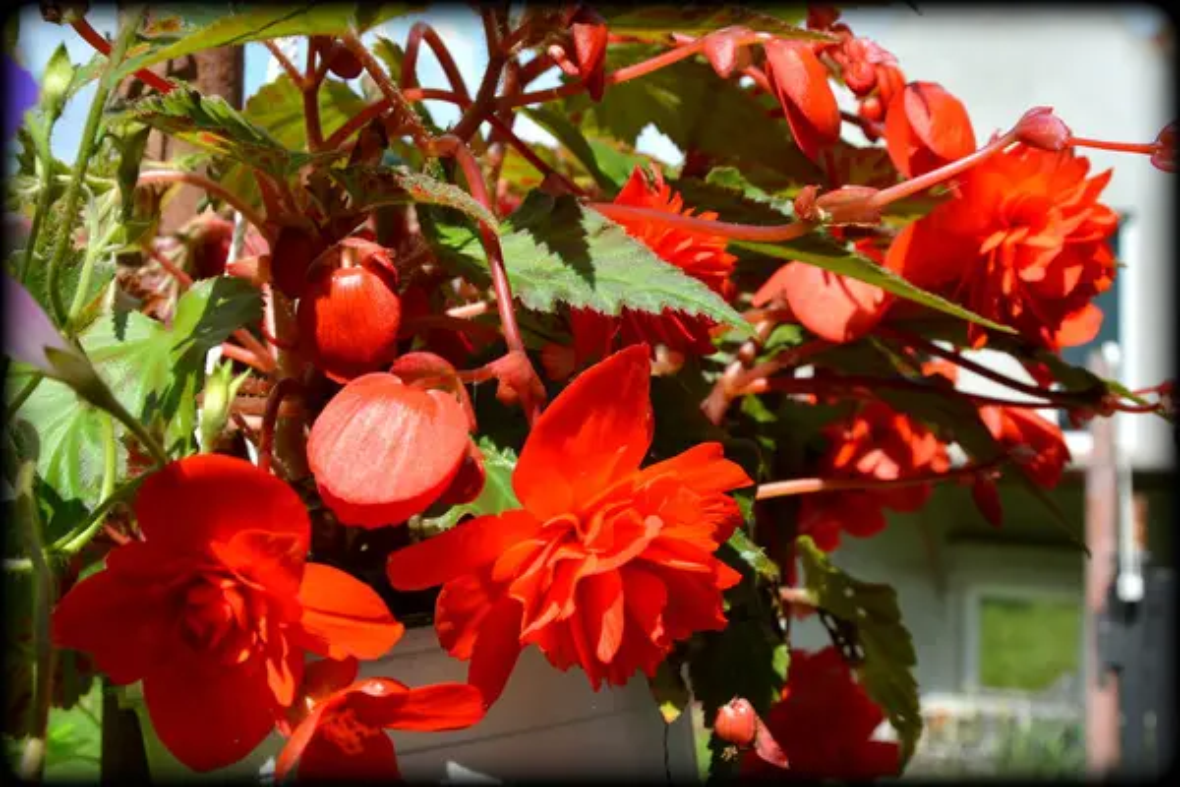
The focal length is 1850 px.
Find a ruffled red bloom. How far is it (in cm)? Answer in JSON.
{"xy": [585, 542], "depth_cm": 47.9}
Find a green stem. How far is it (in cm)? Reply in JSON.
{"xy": [40, 622], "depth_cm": 43.3}
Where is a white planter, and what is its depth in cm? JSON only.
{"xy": [514, 726], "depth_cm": 57.1}
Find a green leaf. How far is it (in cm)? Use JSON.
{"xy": [581, 262], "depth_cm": 52.8}
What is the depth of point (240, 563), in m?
0.474
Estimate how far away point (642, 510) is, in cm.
48.4
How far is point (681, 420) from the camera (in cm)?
59.4
